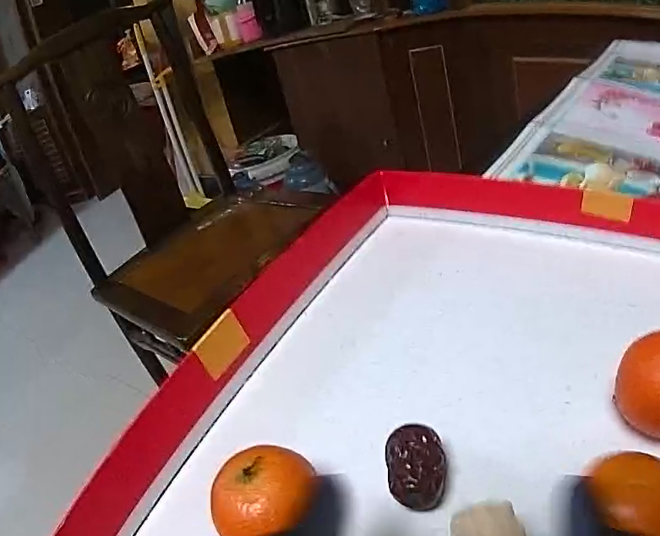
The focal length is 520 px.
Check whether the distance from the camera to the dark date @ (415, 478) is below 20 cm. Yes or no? Yes.
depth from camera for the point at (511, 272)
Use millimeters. Roughly 227 mm.
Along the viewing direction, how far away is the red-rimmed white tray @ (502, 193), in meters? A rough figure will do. Roughly 0.25 m.
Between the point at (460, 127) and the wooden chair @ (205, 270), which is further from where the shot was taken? The point at (460, 127).
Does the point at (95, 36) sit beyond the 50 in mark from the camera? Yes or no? No.
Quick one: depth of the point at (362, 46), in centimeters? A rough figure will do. Roughly 142 cm.
